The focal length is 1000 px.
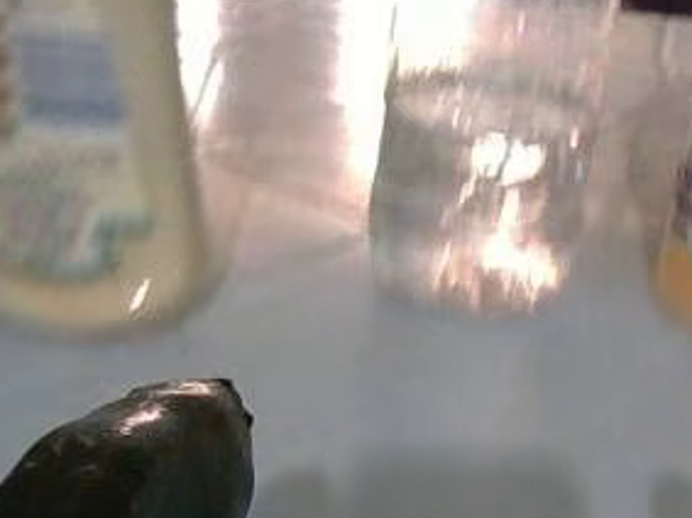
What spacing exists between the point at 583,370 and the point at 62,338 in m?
0.13

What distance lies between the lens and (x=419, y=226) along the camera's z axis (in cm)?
26.4

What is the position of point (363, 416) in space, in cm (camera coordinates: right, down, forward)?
(0.4, 3.6, 22.5)

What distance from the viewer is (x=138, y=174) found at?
231mm

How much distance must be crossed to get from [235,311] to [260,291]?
13mm

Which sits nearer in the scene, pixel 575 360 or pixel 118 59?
pixel 118 59

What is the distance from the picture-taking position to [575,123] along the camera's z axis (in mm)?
247

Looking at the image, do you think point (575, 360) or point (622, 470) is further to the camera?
point (575, 360)

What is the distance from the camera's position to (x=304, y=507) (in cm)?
19.4

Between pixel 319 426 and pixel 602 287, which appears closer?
pixel 319 426

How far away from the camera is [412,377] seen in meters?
0.24

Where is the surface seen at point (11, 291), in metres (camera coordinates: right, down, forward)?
(-0.077, 0.008, 0.245)

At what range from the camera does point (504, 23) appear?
23.0 cm

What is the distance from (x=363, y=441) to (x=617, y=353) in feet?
0.26

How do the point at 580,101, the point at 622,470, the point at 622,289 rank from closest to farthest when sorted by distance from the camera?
1. the point at 622,470
2. the point at 580,101
3. the point at 622,289

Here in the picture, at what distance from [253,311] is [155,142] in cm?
5.6

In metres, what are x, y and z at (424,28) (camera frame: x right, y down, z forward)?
(0.019, -0.054, 0.242)

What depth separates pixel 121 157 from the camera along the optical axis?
22.8 centimetres

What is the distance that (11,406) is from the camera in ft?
0.73

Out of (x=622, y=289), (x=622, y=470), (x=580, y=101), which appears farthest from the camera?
(x=622, y=289)

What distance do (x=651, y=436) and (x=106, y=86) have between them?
5.55 inches

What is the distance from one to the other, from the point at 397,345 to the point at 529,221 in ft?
0.15

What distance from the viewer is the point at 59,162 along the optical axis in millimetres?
229
